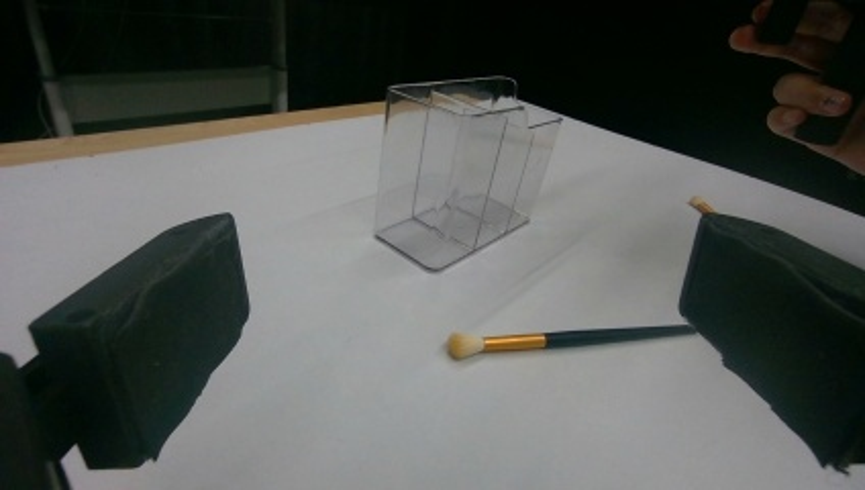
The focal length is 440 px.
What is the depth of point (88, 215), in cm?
27.9
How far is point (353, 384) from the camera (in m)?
0.20
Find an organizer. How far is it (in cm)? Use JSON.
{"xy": [462, 168], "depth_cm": 25.1}
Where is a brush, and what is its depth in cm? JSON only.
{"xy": [572, 337], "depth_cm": 24.2}
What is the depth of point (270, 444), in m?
0.17
